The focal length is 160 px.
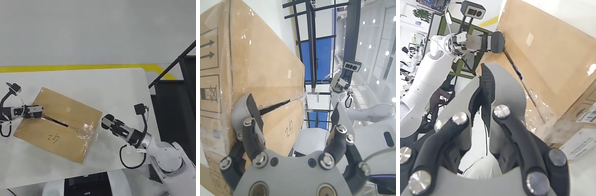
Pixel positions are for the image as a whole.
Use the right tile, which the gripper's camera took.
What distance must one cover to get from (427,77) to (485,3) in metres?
2.395

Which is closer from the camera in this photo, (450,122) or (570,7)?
(450,122)

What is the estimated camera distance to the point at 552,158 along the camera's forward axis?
0.242 feet

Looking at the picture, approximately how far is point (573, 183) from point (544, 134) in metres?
0.216

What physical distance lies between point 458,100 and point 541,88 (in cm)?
17.0

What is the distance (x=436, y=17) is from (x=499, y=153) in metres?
2.033

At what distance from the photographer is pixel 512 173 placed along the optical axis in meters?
0.067

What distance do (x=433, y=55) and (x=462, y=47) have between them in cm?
16.8

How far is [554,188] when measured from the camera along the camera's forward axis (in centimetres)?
6.7

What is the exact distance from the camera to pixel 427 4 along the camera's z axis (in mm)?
4646

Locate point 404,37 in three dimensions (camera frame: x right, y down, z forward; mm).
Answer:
(-3745, -2369, 5527)

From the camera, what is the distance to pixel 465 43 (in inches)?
14.74

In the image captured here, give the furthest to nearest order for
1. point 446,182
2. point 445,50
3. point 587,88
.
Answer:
point 445,50 → point 587,88 → point 446,182

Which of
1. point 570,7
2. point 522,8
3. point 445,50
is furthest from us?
point 445,50

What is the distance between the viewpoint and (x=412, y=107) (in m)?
0.518

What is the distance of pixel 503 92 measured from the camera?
0.316 feet

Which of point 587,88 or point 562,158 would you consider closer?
point 562,158

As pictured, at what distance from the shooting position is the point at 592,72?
0.566 feet

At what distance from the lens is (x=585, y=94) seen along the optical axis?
0.184m

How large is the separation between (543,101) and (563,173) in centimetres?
17.1

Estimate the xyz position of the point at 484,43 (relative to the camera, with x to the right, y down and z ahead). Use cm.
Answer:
(-4.1, -15.4, 41.7)

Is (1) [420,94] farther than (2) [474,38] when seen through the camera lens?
Yes

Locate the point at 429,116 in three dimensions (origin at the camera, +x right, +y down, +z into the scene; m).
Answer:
(-1.321, 0.353, 2.940)
